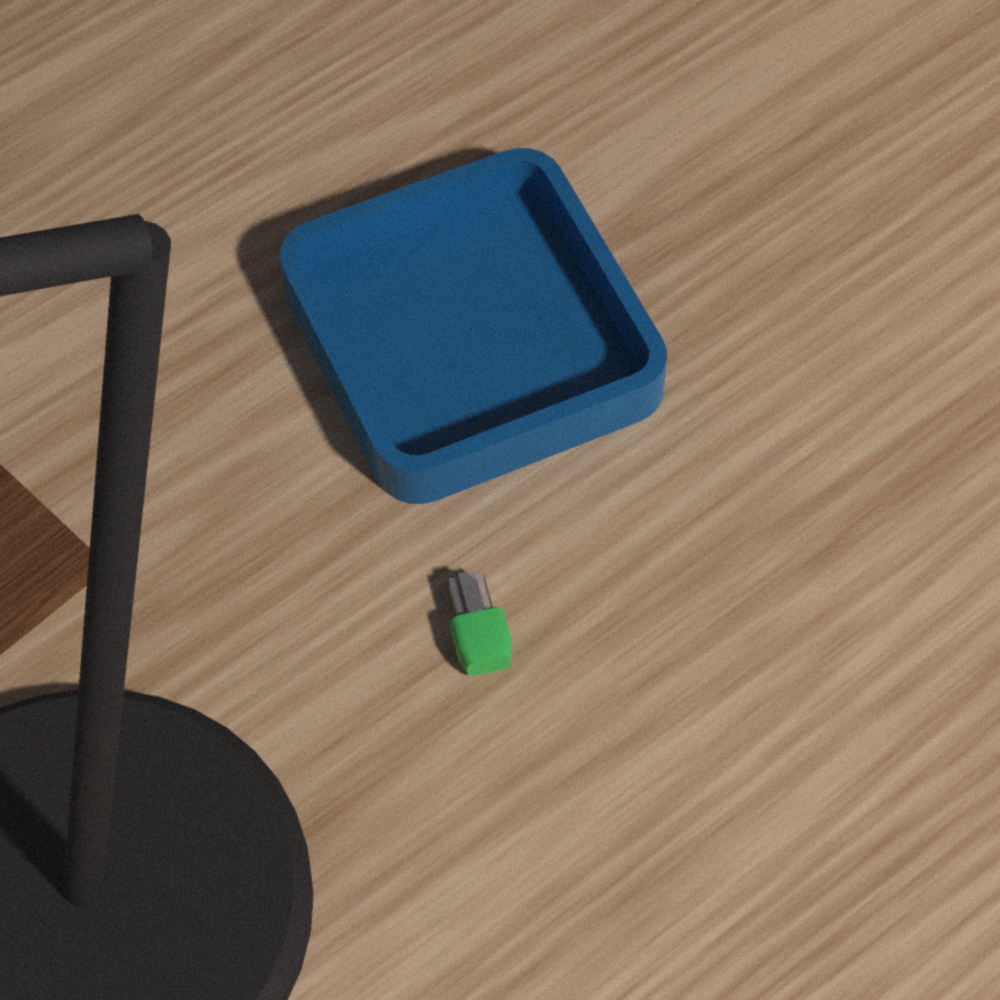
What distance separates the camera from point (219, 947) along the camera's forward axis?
0.75 m

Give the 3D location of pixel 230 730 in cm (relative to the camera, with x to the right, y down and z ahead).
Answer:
(-8.4, 7.2, 79.0)

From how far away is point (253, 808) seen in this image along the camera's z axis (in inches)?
30.34

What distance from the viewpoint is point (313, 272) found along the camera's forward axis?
35.22 inches

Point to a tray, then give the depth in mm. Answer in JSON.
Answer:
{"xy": [472, 324], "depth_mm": 882}

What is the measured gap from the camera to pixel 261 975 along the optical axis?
2.437 feet

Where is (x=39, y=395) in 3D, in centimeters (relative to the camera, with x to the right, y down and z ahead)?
(-15.8, -3.6, 87.2)

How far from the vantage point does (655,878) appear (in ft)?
2.55

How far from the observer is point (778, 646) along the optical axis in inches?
32.24

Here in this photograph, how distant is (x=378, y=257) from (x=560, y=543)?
0.433 feet

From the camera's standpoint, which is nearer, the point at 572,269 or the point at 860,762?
the point at 860,762

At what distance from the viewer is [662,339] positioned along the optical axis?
85.6cm

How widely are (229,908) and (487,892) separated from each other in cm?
8.0

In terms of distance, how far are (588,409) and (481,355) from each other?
5.2cm

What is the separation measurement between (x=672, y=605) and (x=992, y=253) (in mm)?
186

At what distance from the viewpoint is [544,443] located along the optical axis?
2.784ft

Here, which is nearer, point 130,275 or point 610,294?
point 130,275

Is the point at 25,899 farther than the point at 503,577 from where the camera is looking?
No
